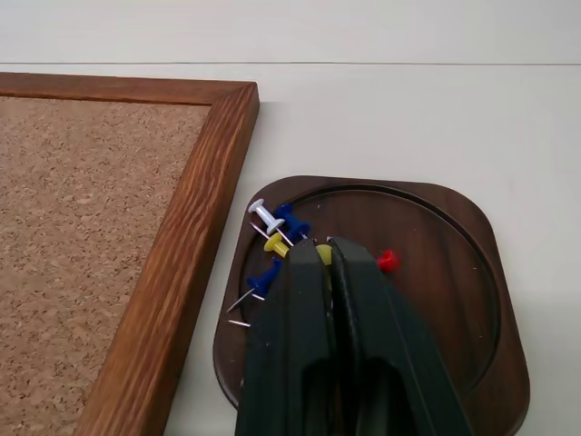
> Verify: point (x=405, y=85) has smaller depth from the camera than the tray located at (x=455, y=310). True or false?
false
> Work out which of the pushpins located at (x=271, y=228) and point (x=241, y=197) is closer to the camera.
pushpins located at (x=271, y=228)
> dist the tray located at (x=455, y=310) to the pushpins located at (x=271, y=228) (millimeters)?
67
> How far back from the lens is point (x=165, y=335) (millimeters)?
106
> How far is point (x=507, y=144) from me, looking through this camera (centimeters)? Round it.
17
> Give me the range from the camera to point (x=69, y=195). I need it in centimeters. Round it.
14
